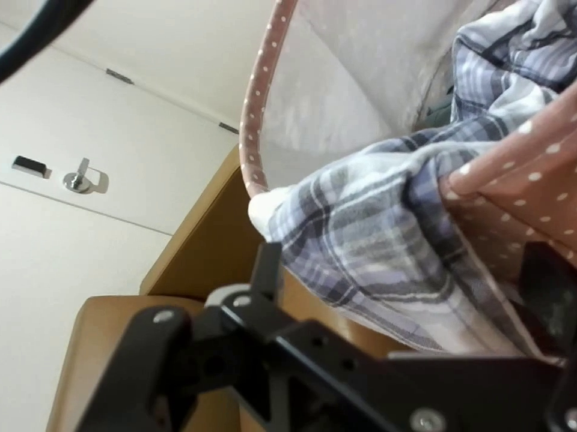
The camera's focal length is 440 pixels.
Please report the distance between the lens and the pants @ <374, 234>.
Answer:
0.187m
Please report the distance between the lens and the bin @ <571, 123>.
Answer:
0.141m
Please report the distance between the lens and the spot at pixel <192, 100>.
Answer:
2.538m
Please report the distance between the lens and the spot at pixel <268, 386>.
Answer:
0.100m
Please report the distance between the lens and the spot at pixel <499, 148>.
Answer:
0.154m
Please report the distance between the lens and the spot at pixel <129, 126>.
Answer:
2.141m
